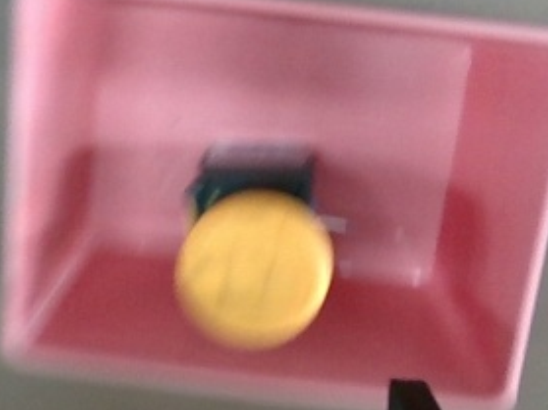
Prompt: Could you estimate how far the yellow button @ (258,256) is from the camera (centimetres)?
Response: 19.9

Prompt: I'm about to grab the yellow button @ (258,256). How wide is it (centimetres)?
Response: 4.3

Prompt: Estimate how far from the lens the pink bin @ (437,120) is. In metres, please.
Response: 0.264

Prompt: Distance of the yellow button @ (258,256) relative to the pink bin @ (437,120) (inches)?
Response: 3.9

